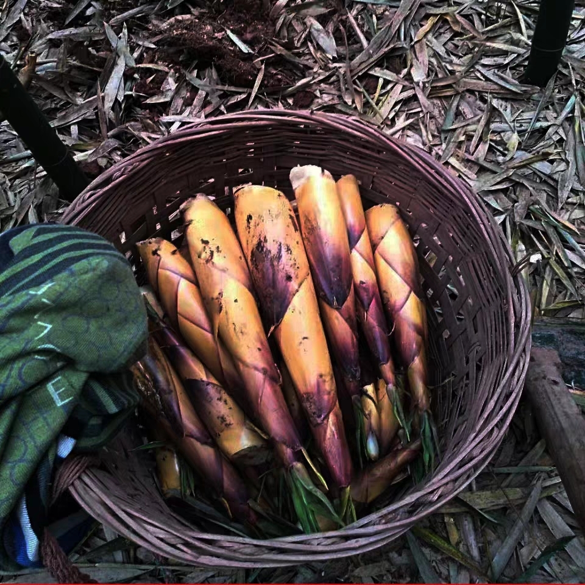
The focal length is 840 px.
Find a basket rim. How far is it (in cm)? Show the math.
Position in the image: (467, 446)
Endpoints: (276, 109), (412, 523)
Size in pixels = sqrt((412 - 276)^2 + (523 - 109)^2) = 436 px
Actual size: about 42.3 cm
Distance = focal length * actual size / size in pixels = 840 * 42.3 / 436 = 81.5 cm
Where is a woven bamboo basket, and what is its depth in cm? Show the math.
Position in the image: (446, 275)
Endpoints: (256, 110), (403, 531)
Size in pixels = sqrt((403 - 256)^2 + (531 - 110)^2) = 446 px
Actual size: about 47.7 cm
Distance = focal length * actual size / size in pixels = 840 * 47.7 / 446 = 89.8 cm
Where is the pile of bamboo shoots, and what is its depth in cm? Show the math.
Position in the image: (288, 351)
Endpoints: (291, 172), (300, 528)
Size in pixels = sqrt((300 - 291)^2 + (528 - 172)^2) = 356 px
Actual size: about 38.2 cm
Distance = focal length * actual size / size in pixels = 840 * 38.2 / 356 = 90.1 cm
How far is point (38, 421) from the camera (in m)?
0.728
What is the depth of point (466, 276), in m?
0.911
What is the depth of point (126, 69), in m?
1.228
